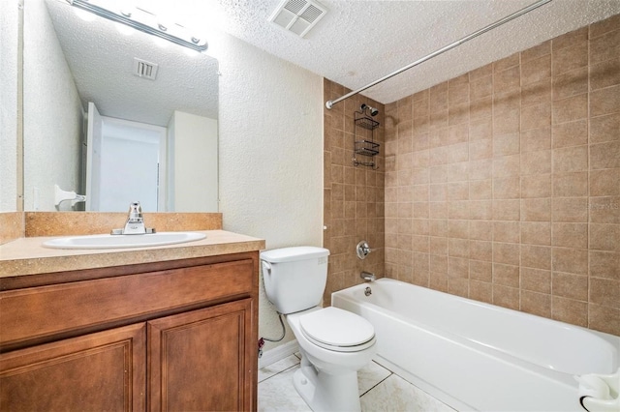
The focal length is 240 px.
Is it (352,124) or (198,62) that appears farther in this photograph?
(352,124)

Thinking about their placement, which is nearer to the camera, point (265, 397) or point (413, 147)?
point (265, 397)

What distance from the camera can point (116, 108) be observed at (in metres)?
1.20

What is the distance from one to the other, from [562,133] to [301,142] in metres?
1.66

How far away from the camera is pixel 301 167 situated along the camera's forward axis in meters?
1.83

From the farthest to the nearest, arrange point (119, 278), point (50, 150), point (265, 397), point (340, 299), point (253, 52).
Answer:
point (340, 299) > point (253, 52) > point (265, 397) > point (50, 150) > point (119, 278)

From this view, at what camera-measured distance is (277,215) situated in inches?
67.2

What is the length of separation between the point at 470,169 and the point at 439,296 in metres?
1.05

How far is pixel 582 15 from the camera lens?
53.1 inches

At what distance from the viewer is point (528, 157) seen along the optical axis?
5.35ft

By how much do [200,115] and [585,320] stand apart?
2570 millimetres

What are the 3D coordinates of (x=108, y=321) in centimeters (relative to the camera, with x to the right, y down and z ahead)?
(-57, 33, 69)

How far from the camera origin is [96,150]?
1134mm

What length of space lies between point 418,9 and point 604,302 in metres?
1.93

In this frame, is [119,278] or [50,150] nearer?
[119,278]

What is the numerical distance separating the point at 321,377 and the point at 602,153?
2013 millimetres

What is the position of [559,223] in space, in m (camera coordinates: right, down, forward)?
(1.56, 0.11, 1.52)

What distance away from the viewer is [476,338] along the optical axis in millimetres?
1756

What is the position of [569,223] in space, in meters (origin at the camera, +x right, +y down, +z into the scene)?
(1.58, 0.11, 1.48)

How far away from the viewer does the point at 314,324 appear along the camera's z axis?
131 cm

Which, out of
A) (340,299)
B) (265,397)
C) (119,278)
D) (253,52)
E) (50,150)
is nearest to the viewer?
(119,278)

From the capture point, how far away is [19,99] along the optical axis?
37.4 inches

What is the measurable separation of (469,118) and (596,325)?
1.52 m
